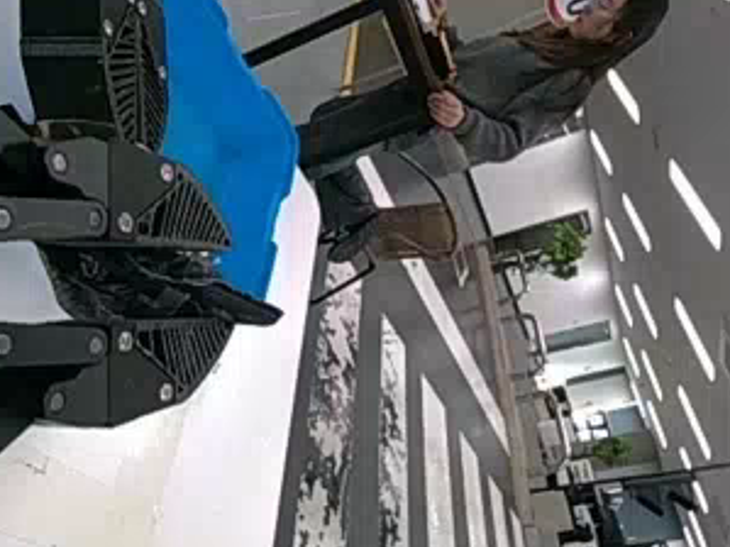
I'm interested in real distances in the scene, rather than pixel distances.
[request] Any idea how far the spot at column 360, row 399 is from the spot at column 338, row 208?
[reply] 122.9 cm
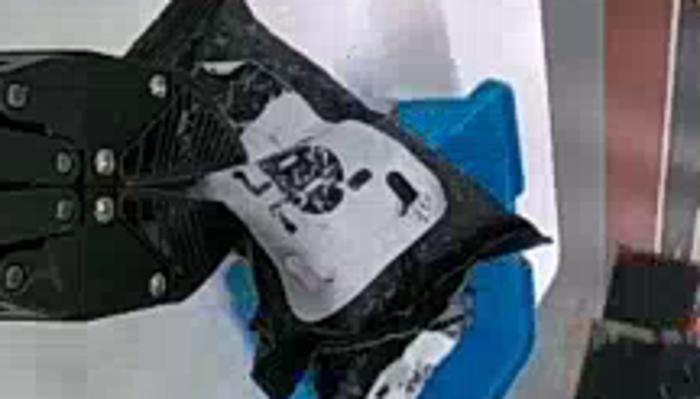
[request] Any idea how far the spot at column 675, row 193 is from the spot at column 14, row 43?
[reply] 478.8 cm
